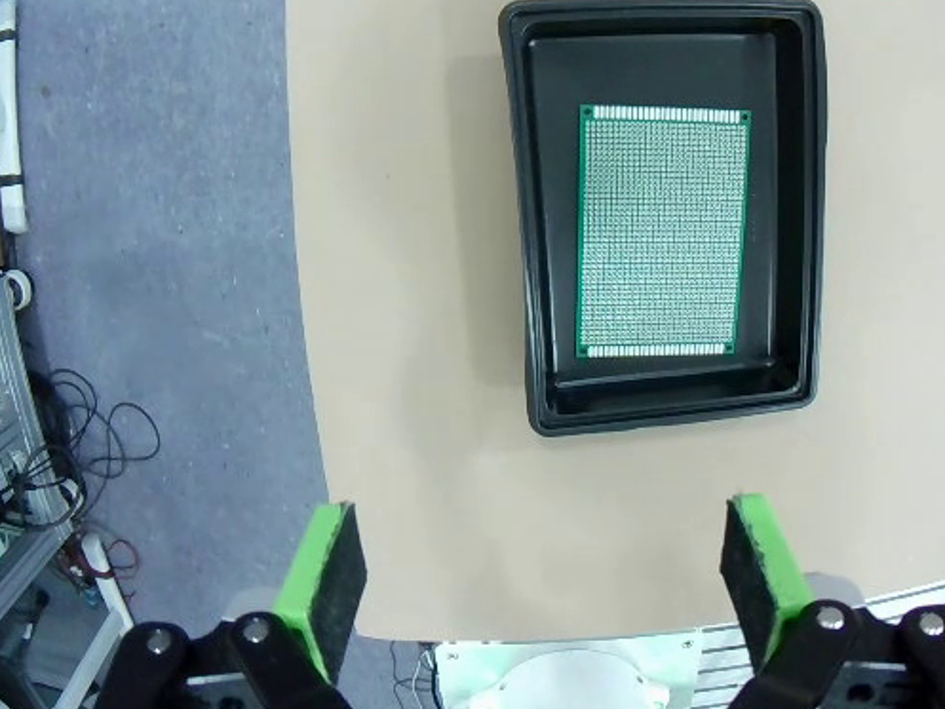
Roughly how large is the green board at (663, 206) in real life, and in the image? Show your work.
Real size ≈ 11.9 cm
Endpoints: (660, 355), (665, 107)
Size in the image = √((665 - 660)² + (355 - 107)²) = 248 px
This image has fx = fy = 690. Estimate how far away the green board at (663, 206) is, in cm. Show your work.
Depth = focal length × real size / size in the image = 690 × 11.9 / 248 = 33.1 cm
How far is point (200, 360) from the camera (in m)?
1.227
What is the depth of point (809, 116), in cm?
27.7
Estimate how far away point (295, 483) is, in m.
1.320
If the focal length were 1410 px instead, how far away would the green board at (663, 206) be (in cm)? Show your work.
Depth = focal length × real size / size in the image = 1410 × 11.9 / 248 = 67.7 cm
